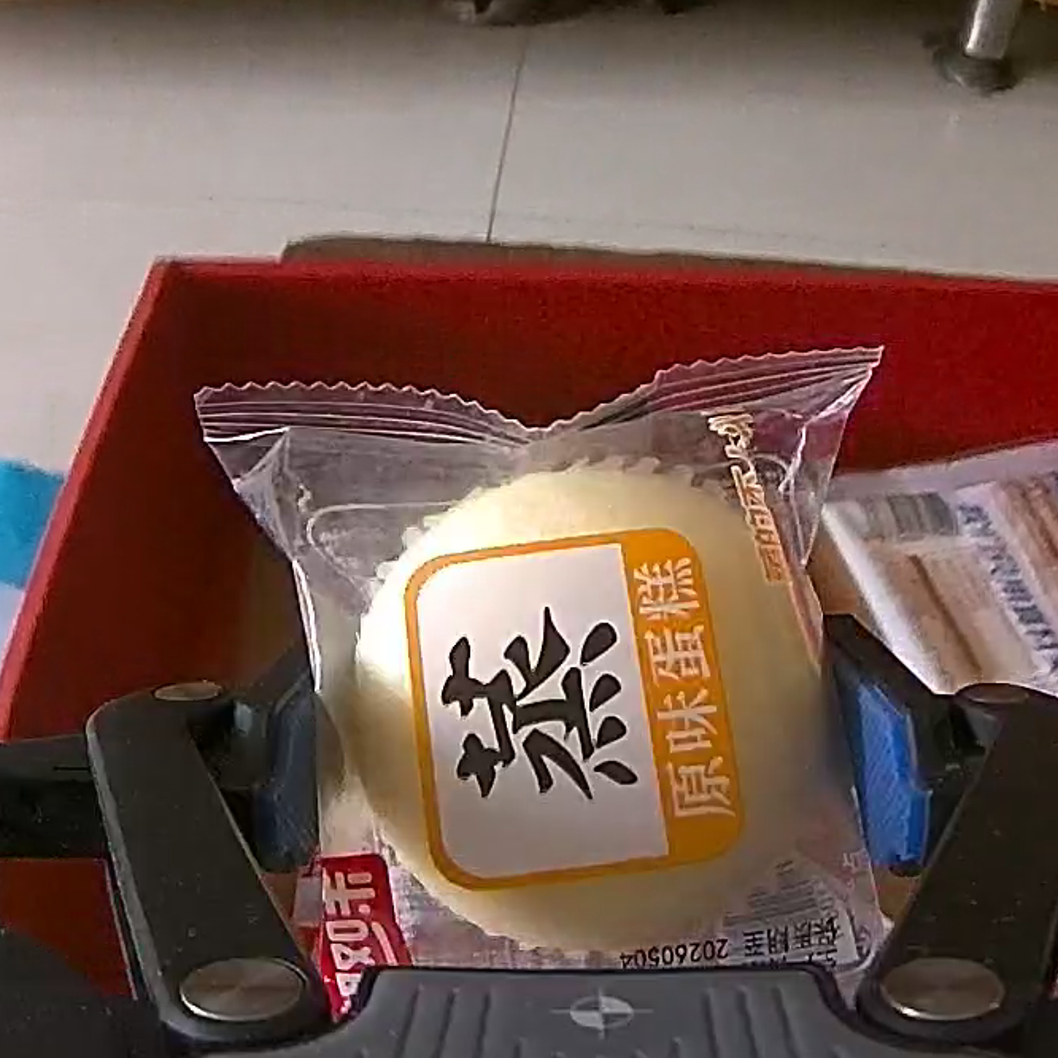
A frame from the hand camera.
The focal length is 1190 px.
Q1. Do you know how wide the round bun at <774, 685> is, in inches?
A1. 1.9 in

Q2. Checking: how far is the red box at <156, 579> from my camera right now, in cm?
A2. 23.1 cm

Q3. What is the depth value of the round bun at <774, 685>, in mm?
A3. 118 mm

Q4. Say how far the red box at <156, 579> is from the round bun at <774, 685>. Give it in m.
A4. 0.157 m

